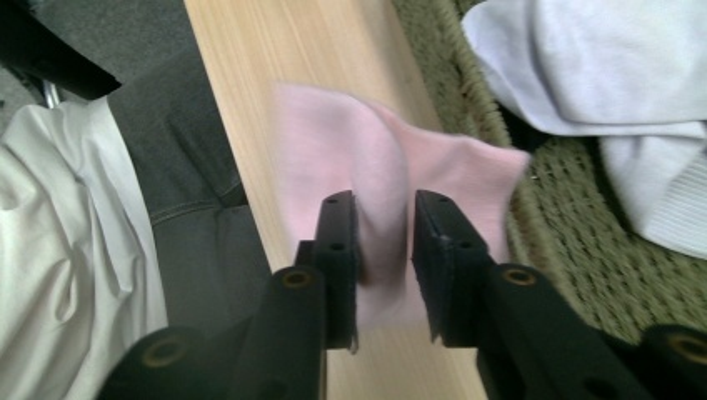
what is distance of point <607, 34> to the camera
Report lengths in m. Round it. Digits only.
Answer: 0.20
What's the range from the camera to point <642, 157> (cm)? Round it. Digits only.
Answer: 20
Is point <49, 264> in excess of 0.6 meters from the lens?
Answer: no
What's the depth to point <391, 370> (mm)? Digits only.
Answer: 261
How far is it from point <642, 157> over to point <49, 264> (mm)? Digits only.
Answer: 442
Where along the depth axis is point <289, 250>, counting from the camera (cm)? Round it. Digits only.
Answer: 28
